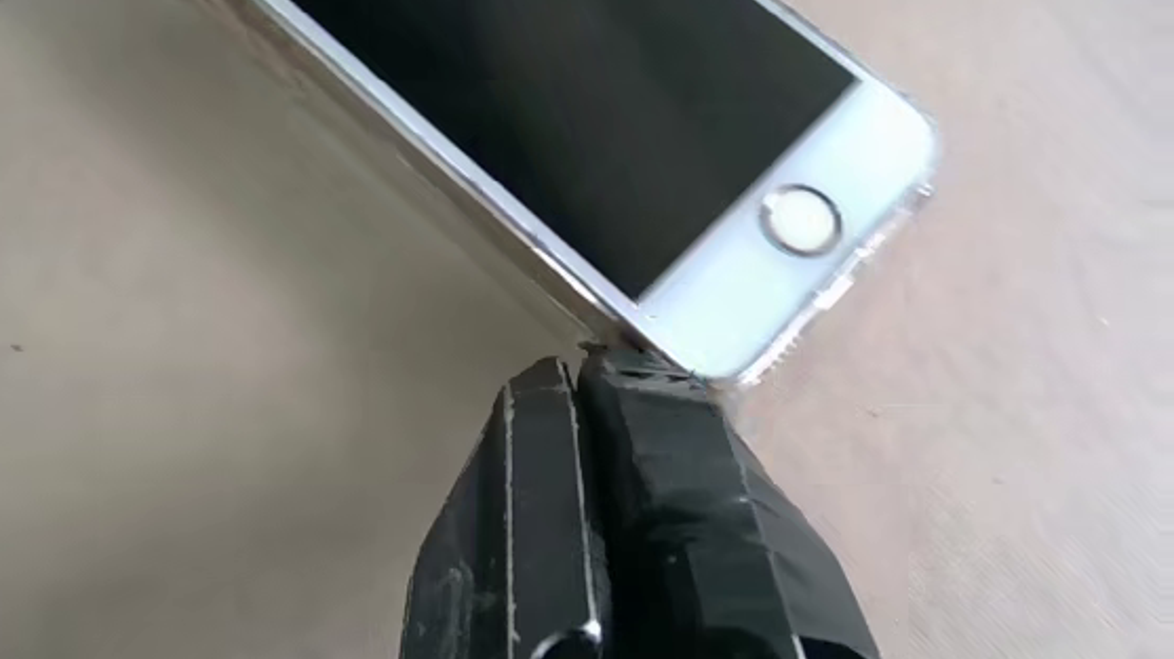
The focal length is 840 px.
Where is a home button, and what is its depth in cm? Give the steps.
Pixel: (801, 222)
Opposite edges: (761, 221), (839, 221)
Span in the image = 839 - 761 = 78 px
True span ≈ 1.0 cm
Depth = focal length * true span / span in the image = 840 * 1.0 / 78 = 10.8 cm
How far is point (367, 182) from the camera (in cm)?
12.3
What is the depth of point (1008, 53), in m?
0.143
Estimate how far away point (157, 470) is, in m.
0.107
